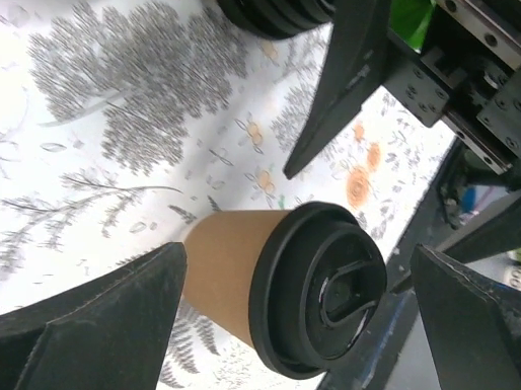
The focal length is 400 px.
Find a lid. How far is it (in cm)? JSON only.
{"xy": [320, 273], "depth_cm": 17.9}
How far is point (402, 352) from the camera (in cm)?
50.9
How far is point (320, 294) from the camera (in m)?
0.179
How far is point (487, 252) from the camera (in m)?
0.175
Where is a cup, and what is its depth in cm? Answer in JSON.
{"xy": [293, 282], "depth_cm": 16.9}
